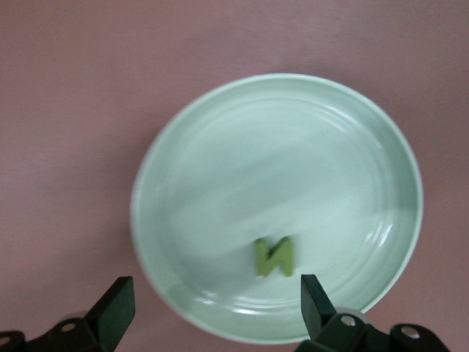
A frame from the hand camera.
The answer for where the green capital letter near (281, 254) is vertically in the image relative to the mint-green plate near (274, 157) is down.
The gripper is, relative to the mint-green plate near (274, 157) in this image, on the left.
Keeping the gripper fixed, to line up with it the green capital letter near (281, 254) would have to be pushed in this view to the left.
